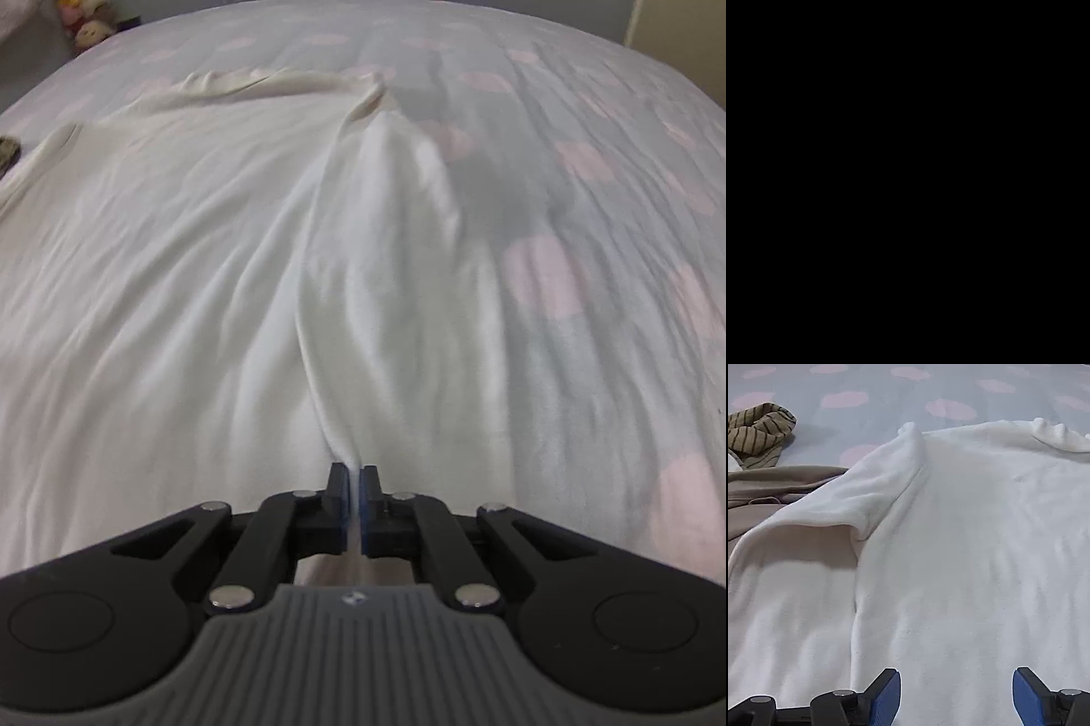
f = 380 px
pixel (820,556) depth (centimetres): 25
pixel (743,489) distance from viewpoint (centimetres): 28
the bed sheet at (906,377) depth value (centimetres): 60
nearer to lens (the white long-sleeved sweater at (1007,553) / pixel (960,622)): pixel (960,622)
